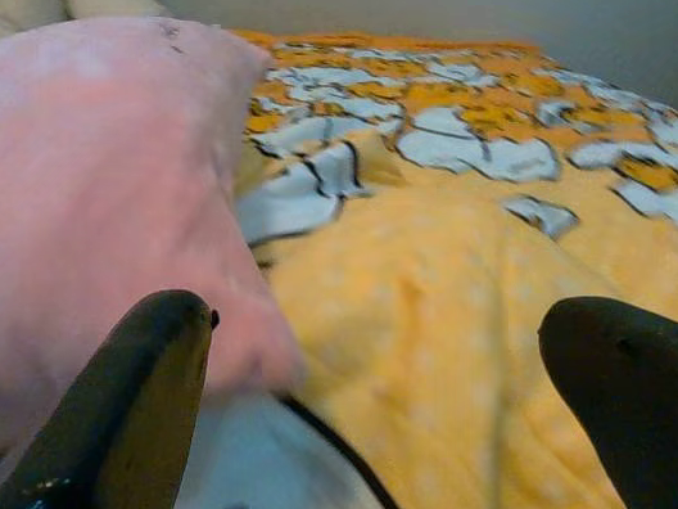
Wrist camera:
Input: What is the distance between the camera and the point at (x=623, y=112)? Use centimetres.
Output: 76.6
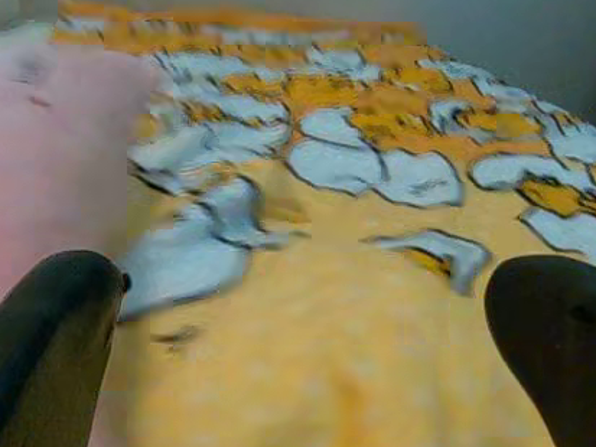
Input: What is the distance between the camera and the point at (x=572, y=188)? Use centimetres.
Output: 63.7
